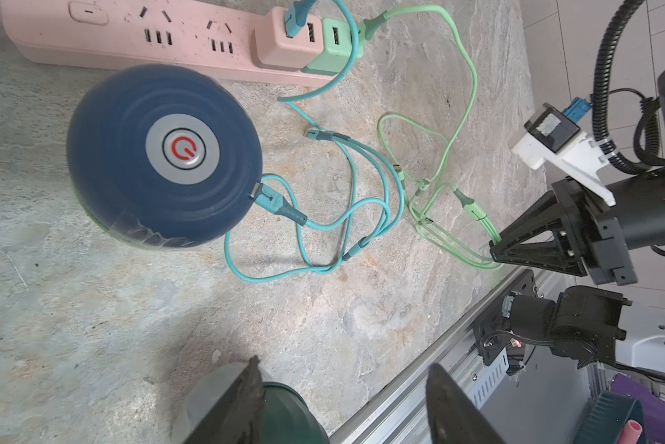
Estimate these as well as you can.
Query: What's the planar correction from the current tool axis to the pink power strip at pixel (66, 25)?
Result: Left 16.2 centimeters; up 9.5 centimeters
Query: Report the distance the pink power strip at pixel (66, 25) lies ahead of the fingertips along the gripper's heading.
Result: ~13.8 centimeters
